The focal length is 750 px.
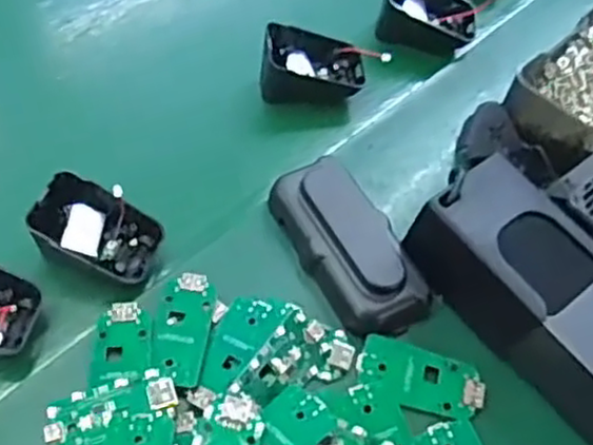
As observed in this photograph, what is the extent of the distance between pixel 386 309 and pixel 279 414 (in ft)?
0.260

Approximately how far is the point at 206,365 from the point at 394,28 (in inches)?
11.44

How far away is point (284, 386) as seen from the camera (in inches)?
14.82

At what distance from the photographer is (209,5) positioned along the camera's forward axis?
556 mm

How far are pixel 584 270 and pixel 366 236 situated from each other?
11.0 cm

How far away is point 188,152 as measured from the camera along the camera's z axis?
1.820 feet

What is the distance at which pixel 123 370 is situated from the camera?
14.60 inches

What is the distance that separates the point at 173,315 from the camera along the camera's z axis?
39.1cm

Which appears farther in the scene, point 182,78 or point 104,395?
point 182,78

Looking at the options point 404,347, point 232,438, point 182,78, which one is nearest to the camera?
point 232,438

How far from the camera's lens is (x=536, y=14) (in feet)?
1.915

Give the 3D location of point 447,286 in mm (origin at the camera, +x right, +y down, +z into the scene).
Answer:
(81, 34, 416)

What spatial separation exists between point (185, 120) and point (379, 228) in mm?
199

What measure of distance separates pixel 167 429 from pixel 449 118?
28.1cm

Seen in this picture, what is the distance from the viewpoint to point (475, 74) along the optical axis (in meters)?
0.524

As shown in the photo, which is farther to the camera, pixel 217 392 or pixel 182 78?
pixel 182 78

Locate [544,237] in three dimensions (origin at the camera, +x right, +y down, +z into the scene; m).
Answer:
(0.124, 0.007, 0.389)

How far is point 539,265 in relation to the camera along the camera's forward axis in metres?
0.381

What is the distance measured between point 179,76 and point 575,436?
0.348 metres

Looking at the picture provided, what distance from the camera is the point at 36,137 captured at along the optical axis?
0.712 meters

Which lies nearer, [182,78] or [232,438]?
[232,438]

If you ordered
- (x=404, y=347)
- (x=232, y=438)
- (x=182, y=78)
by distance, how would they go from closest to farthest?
(x=232, y=438) → (x=404, y=347) → (x=182, y=78)

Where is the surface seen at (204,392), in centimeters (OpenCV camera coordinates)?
(-4.5, 8.3, 36.5)
